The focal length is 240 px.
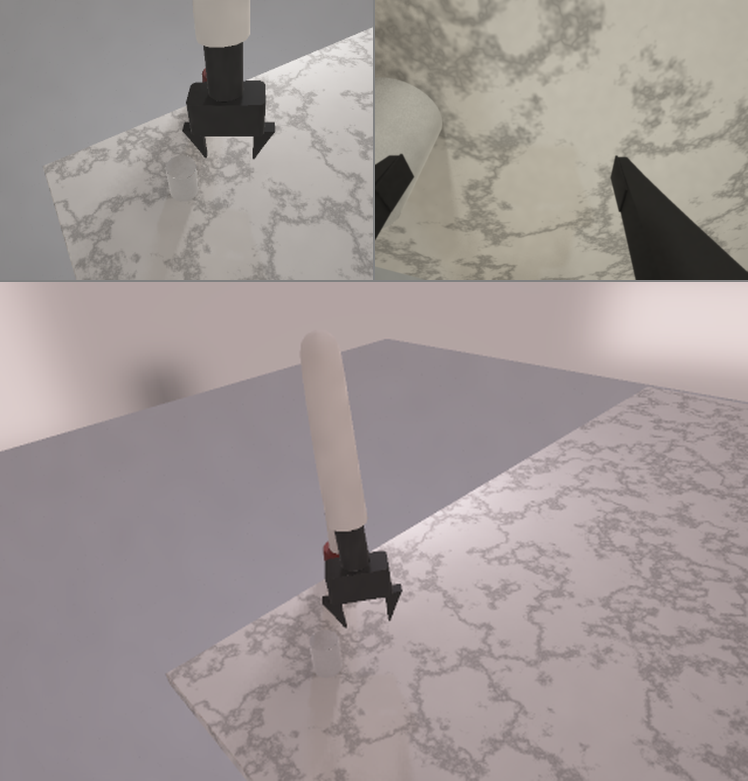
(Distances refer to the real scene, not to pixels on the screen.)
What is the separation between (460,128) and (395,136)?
0.159 ft

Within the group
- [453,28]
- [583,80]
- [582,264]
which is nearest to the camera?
[453,28]

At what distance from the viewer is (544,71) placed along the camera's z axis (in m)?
0.133

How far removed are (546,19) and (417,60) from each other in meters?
0.070

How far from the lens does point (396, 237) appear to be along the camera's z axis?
227 mm

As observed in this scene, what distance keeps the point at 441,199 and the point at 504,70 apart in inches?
5.06

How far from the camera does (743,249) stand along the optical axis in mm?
325

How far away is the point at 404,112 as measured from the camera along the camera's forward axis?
11.6 centimetres

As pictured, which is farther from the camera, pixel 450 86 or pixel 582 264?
pixel 582 264

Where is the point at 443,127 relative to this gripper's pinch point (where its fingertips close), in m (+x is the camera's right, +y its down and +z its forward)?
(-0.059, -0.017, 0.070)

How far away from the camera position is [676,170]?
7.92 inches

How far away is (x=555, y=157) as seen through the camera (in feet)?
0.583

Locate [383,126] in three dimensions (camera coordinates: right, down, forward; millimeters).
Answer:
(-78, -6, 104)

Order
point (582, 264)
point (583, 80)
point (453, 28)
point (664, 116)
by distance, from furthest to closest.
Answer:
point (582, 264) → point (664, 116) → point (583, 80) → point (453, 28)

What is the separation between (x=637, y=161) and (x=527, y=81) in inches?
4.23

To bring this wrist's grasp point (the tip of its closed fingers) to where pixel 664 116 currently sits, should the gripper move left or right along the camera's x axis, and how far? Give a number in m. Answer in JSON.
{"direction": "right", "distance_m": 0.087}

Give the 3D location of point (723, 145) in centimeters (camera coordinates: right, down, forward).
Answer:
(12.7, 0.4, 18.6)

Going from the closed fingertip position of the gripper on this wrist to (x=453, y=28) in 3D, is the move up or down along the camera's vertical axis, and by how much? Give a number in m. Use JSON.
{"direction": "up", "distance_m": 0.063}

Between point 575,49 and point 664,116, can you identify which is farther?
point 664,116

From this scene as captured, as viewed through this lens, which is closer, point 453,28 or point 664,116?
point 453,28

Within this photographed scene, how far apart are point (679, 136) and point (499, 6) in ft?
0.480

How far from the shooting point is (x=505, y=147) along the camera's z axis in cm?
16.7

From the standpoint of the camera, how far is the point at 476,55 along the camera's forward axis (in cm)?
12.4

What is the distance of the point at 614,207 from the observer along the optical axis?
0.228 m

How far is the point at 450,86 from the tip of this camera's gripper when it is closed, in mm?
80

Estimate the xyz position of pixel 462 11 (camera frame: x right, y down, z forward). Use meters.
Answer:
(-0.046, -0.060, 0.111)

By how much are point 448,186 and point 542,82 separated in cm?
11.6
